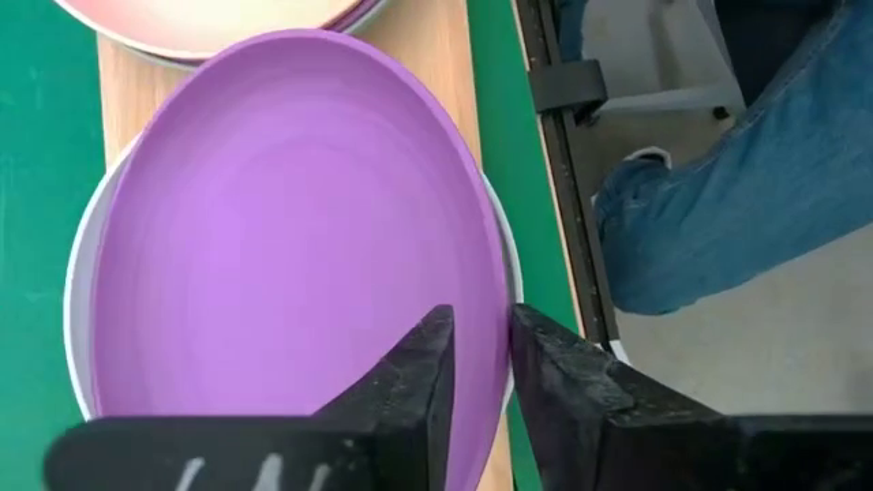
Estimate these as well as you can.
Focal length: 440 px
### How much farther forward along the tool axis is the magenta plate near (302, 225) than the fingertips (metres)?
0.069 metres more.

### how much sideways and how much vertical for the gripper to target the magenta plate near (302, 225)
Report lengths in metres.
That's 0.064 metres to the left and 0.005 metres up.

